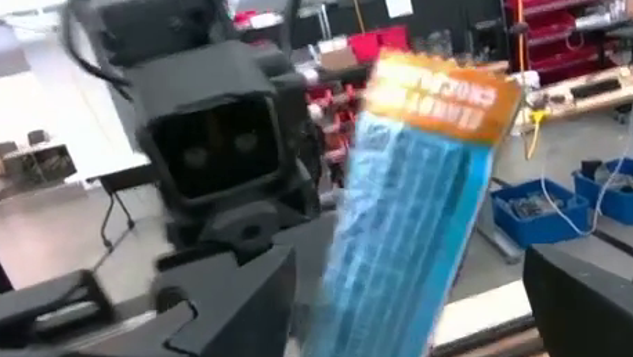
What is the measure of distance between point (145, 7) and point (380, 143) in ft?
0.549

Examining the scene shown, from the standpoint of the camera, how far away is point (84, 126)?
16.168ft

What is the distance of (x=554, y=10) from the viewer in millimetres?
4271

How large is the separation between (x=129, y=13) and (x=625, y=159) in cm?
313.5

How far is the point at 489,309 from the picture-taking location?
0.737 meters

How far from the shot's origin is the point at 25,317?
17.5 centimetres

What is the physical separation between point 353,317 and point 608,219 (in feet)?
9.482

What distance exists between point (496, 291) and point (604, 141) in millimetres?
3273

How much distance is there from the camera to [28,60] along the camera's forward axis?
4.770 m

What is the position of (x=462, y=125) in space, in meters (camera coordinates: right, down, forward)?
(0.028, -0.010, 0.083)

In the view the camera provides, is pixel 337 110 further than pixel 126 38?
Yes

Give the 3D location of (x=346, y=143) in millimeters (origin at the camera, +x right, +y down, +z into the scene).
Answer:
(154, -173, 2217)

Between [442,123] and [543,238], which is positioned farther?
[543,238]

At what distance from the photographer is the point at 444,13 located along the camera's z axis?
4.613 meters

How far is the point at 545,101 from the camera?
2261 mm

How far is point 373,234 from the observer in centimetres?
9.2

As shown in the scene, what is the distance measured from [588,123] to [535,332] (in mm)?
3956

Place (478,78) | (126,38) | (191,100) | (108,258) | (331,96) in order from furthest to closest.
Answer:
(108,258), (331,96), (126,38), (191,100), (478,78)

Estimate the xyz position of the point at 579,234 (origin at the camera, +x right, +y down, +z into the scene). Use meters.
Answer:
(1.485, 0.316, 2.352)

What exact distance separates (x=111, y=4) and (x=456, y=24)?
194.18 inches

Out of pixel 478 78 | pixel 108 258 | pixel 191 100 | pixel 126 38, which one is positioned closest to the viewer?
pixel 478 78

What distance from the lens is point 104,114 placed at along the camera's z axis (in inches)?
194.15
